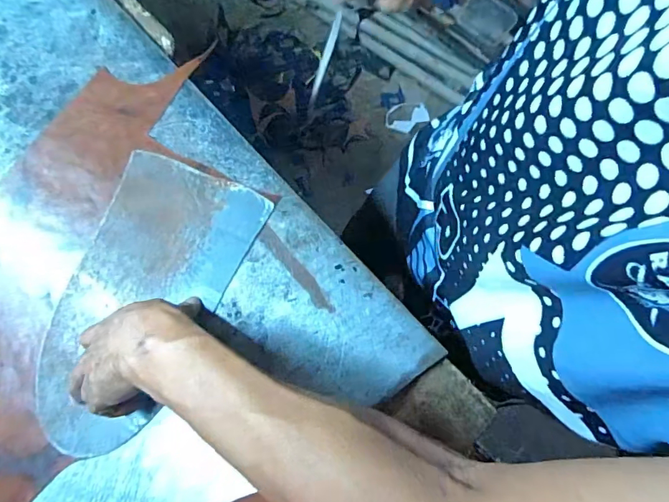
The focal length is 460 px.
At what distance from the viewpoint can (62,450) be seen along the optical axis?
1.390 feet

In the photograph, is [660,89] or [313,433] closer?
[660,89]

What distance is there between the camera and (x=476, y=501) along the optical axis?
0.635 ft

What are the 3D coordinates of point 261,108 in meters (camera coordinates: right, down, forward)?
(-0.244, -0.481, 1.549)

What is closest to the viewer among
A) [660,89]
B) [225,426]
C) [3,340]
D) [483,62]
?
[660,89]

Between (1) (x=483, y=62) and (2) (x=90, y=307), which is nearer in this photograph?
(2) (x=90, y=307)

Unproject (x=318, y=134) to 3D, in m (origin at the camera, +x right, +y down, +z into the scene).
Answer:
(-0.053, -0.391, 1.549)

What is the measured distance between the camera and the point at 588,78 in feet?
0.72

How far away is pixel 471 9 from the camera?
154.6cm

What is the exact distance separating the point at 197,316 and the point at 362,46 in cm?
142.5

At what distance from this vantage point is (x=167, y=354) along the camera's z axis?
0.29 meters

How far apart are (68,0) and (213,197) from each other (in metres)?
0.32

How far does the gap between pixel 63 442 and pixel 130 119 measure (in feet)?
1.11

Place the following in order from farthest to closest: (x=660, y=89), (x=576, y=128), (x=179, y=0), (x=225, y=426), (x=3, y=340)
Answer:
(x=179, y=0)
(x=3, y=340)
(x=225, y=426)
(x=576, y=128)
(x=660, y=89)

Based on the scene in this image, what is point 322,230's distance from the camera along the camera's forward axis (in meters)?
0.48

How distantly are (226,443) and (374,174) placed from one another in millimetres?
1325

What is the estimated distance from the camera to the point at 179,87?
522 millimetres

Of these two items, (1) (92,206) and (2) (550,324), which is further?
(1) (92,206)

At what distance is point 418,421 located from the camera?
0.42m

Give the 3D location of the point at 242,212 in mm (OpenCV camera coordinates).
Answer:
(-97, -40, 485)

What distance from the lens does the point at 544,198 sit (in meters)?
0.28

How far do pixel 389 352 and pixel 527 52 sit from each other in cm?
27.7

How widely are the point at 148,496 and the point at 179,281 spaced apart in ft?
0.64
